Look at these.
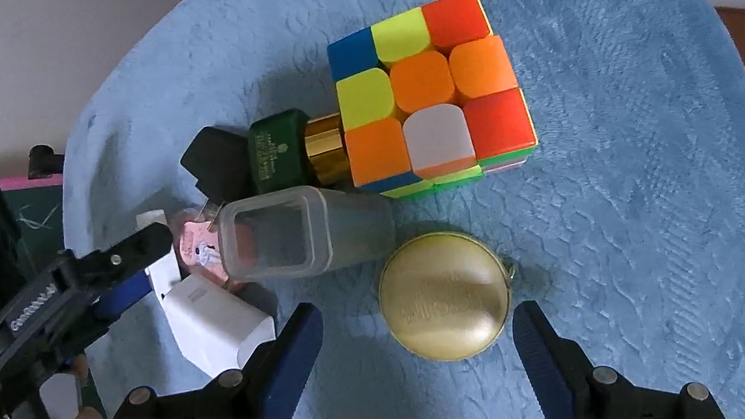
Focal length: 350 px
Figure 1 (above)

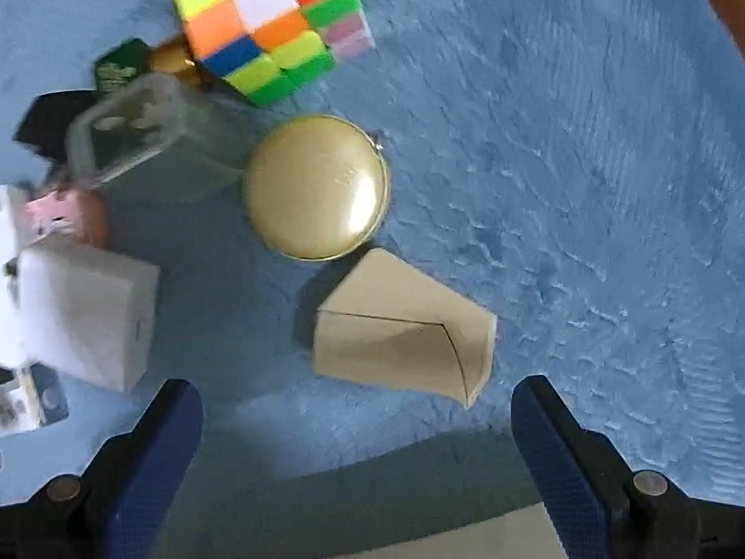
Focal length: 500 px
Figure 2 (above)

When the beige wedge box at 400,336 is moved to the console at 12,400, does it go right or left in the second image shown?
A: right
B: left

B

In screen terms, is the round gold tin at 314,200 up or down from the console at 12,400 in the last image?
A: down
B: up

B

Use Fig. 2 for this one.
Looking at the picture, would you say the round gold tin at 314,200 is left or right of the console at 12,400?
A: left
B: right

B

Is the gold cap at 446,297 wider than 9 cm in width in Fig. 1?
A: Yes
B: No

B

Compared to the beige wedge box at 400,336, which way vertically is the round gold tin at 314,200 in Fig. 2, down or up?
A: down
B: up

B

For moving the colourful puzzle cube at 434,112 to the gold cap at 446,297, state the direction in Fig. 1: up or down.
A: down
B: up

A

